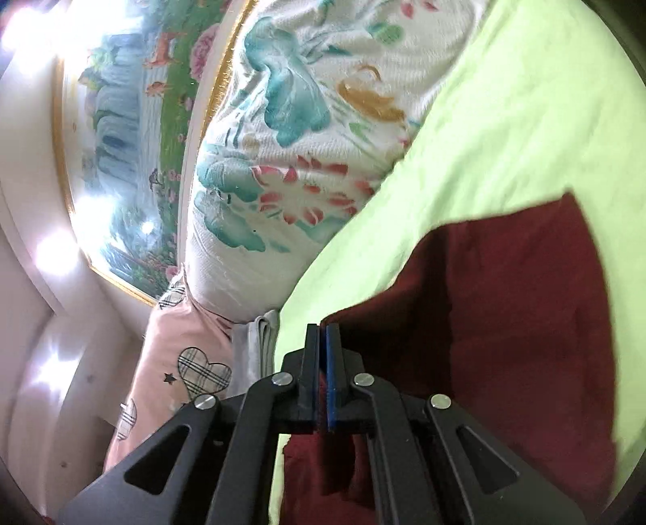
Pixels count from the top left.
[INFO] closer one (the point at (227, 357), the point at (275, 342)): the point at (275, 342)
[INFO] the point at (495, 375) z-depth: 0.118 m
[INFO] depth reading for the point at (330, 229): 0.549 m
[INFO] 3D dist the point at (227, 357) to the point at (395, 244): 0.799 m
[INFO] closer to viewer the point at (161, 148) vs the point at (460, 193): the point at (460, 193)
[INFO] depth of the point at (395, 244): 0.332 m
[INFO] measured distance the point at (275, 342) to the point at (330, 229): 0.379 m
